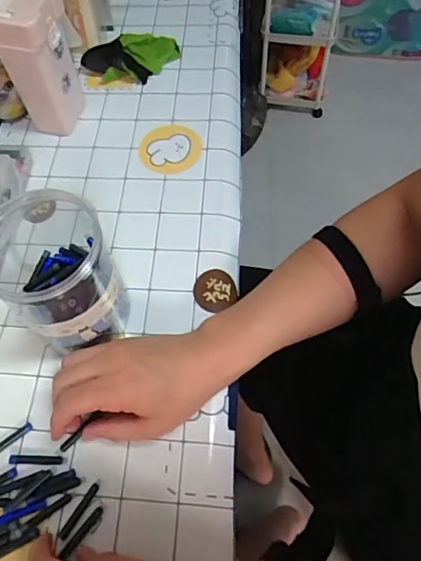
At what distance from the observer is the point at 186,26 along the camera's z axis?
721 millimetres

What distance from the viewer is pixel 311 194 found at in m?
1.602

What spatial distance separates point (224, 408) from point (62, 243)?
0.847 ft

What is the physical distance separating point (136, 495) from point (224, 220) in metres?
0.294

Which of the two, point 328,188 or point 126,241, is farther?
point 328,188

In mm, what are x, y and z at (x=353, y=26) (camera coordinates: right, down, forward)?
(500, -900, 1649)

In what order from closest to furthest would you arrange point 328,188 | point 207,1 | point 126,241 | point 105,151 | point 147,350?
point 147,350 < point 126,241 < point 105,151 < point 207,1 < point 328,188

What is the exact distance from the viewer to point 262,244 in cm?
155.0

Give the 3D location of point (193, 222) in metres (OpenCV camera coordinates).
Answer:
(-0.021, -0.069, 0.559)

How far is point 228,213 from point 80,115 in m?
0.255

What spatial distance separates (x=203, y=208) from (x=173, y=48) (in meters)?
0.286

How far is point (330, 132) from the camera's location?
163.3 cm

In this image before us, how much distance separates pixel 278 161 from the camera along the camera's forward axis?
5.265 ft

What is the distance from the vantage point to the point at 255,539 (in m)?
0.998

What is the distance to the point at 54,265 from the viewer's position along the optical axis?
45.6 cm

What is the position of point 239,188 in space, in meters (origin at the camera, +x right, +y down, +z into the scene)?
(0.034, -0.116, 0.593)

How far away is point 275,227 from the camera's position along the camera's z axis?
1.573m

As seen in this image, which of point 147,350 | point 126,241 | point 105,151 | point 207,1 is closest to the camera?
point 147,350

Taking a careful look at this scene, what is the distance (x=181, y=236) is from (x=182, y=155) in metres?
0.122

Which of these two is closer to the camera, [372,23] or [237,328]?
[237,328]

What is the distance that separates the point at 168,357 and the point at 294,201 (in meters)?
1.251

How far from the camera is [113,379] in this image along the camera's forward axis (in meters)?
0.409
